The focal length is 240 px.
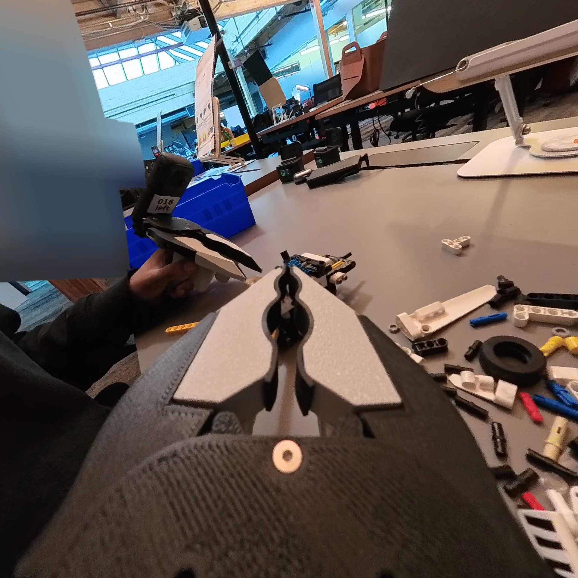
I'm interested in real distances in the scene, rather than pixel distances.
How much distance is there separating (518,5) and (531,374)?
1.257 feet

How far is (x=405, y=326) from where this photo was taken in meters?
0.191

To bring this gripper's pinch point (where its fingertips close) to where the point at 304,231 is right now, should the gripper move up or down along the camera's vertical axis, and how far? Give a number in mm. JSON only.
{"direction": "up", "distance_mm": 87}

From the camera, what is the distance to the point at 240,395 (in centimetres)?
6.6

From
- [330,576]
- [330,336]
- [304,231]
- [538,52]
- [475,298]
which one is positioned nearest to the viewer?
[330,576]

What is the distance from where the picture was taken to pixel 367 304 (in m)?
0.240

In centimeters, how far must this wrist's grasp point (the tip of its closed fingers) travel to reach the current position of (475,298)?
16.3

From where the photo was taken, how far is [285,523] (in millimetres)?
41

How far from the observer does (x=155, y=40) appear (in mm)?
4847

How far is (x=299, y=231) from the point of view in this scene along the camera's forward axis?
17.11 inches

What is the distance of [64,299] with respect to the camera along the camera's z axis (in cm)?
311.4

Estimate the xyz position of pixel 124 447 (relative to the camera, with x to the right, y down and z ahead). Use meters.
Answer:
(-0.037, 0.036, 0.055)

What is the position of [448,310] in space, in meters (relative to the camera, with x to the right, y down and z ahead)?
(0.132, 0.018, 0.201)

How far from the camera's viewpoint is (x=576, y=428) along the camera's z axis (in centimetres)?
12.3

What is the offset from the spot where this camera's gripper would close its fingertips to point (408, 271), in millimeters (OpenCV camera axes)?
(126, -4, 104)

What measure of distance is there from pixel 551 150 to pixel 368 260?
0.302m

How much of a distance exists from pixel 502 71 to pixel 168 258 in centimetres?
46.6

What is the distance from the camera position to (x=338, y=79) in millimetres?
2632

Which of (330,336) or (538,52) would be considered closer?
(330,336)

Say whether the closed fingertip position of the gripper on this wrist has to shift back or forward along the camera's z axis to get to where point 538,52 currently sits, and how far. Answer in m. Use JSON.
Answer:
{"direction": "forward", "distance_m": 0.096}

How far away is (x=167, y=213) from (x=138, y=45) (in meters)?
7.095

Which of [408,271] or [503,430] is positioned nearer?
[503,430]

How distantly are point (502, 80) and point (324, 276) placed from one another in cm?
35.8

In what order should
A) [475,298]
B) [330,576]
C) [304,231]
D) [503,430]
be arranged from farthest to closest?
[304,231] → [475,298] → [503,430] → [330,576]

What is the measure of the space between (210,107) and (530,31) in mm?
1175

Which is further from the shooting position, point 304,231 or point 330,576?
point 304,231

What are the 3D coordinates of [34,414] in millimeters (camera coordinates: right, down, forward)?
(-219, 108, 209)
